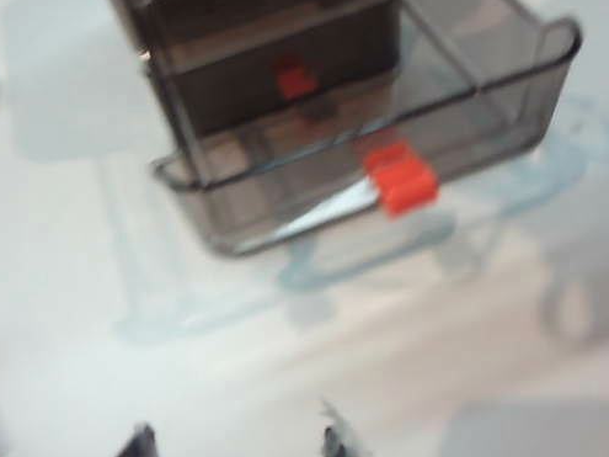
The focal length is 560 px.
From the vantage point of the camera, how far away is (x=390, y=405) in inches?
7.99

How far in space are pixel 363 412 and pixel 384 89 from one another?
0.174 meters

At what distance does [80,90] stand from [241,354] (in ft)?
0.690

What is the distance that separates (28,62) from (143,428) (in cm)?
27.0

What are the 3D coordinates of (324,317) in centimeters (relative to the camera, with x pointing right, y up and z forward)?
(0.8, -3.6, 22.7)

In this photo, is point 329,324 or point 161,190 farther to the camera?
point 161,190

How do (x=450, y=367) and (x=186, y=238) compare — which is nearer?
(x=450, y=367)

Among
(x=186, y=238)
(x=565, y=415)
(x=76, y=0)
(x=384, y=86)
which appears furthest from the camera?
(x=76, y=0)

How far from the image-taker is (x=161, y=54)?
0.260 m

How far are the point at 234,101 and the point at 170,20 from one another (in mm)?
48

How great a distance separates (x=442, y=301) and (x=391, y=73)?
0.138m

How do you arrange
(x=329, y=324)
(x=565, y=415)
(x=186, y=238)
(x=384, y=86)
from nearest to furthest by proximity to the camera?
(x=565, y=415) < (x=329, y=324) < (x=186, y=238) < (x=384, y=86)

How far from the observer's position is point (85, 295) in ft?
0.822

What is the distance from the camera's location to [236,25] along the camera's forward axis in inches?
10.36

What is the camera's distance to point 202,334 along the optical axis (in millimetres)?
230

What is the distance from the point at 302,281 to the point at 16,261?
0.140m

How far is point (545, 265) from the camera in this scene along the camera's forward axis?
0.227 metres

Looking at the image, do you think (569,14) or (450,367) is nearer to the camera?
(450,367)

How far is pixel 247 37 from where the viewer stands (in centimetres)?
26.2

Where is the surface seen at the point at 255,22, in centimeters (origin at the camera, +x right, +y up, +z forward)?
(-2.3, 9.7, 26.3)

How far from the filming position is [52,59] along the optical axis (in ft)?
1.191

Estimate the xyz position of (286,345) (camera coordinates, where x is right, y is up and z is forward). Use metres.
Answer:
(-0.007, -0.047, 0.222)

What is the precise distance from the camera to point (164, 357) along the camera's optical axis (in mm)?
227
